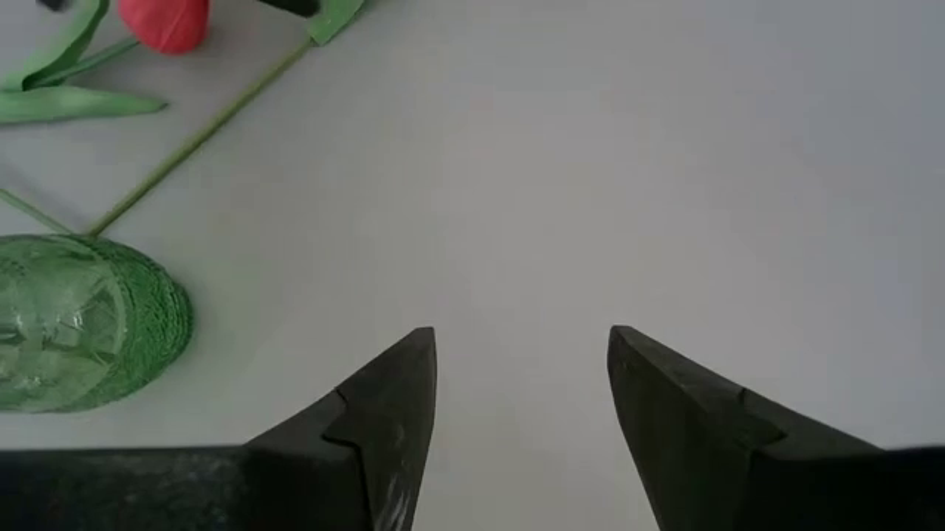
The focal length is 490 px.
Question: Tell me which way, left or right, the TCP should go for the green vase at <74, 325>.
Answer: Left.

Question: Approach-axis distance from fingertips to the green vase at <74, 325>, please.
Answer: 2.3 inches.

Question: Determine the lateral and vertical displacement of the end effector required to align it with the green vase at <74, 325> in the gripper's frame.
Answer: Left by 6.1 inches / down by 0.9 inches.

